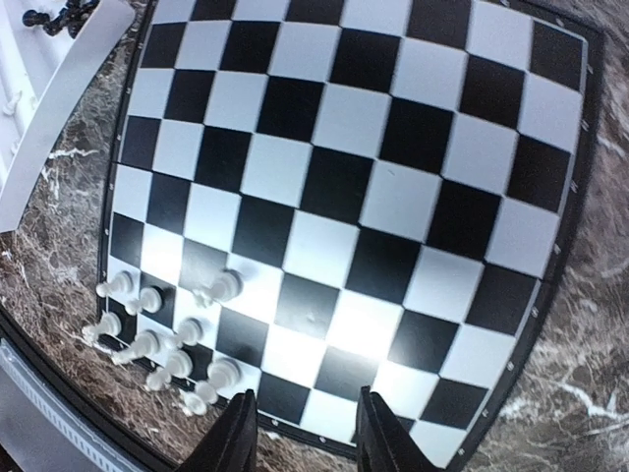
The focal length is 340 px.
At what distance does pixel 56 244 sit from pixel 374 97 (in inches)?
11.35

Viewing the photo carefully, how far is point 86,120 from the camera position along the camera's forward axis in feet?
0.722

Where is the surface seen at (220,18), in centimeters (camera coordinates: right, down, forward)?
(-4.9, -12.5, 16.1)

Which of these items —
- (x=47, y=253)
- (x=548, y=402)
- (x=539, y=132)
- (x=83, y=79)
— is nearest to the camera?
(x=539, y=132)

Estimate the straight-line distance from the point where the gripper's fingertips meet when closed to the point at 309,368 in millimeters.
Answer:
85

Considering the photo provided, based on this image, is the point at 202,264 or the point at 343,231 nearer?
the point at 343,231

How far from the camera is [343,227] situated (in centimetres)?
16.0

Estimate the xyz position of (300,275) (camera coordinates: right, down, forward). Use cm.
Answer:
(-0.3, 2.0, 16.9)

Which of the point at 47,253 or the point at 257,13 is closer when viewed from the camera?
the point at 257,13

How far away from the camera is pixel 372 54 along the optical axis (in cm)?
14.3

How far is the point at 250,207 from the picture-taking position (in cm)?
17.2

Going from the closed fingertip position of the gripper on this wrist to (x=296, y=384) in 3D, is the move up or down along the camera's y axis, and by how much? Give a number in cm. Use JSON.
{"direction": "down", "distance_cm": 3.2}

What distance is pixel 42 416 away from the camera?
31.8cm

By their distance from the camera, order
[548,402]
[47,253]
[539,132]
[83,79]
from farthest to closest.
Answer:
[47,253], [83,79], [548,402], [539,132]

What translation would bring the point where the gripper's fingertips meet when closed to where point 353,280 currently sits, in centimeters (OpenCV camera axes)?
(2.3, -3.1, 6.9)

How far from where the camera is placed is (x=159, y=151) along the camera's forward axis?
0.601 ft

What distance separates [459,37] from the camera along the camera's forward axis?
0.131m

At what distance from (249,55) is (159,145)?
0.243 feet

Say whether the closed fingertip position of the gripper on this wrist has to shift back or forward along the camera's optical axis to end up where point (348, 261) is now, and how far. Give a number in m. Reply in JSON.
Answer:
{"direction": "forward", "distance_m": 0.068}

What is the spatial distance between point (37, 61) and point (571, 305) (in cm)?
45.8

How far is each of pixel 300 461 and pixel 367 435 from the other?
17.2 cm

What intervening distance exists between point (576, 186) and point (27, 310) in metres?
0.488

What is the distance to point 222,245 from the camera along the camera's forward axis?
0.588 ft

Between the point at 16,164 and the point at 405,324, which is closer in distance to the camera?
the point at 405,324

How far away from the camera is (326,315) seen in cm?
16.8

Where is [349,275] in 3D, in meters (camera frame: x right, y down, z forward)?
(0.021, 0.019, 0.163)

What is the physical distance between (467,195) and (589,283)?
0.097 m
